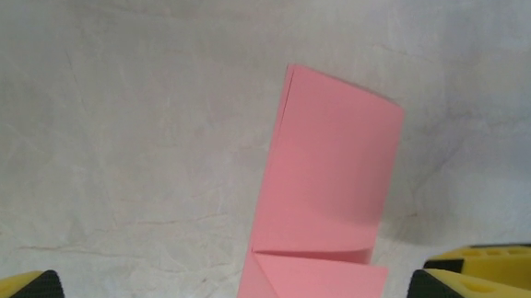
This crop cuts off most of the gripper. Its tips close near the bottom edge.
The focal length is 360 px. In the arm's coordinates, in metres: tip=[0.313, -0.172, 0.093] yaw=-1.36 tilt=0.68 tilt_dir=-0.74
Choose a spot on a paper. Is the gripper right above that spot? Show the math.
Paper: at (311, 290)
Spot straight below the gripper: (137, 223)
Error right in the picture ≈ 0.103 m
Error up in the picture ≈ -0.057 m
Picture right, in the arm's axes = (cos(yaw), sin(yaw)) = (cos(-1.36), sin(-1.36)) = (0.209, -0.978)
Picture up, in the arm's axes = (-sin(yaw), cos(yaw)) = (0.978, 0.209)
Move = error right × picture right + error up × picture up = 0.103 × (0.209, -0.978) + (-0.057) × (0.978, 0.209) = (-0.034, -0.113) m
Goal = tip + move = (0.313, -0.172) + (-0.034, -0.113) = (0.279, -0.285) m
Distance to move = √((-0.034)² + (-0.113)²) = 0.118 m
Lined up (within 0.02 m)? 0.118 ≥ 0.02, so no
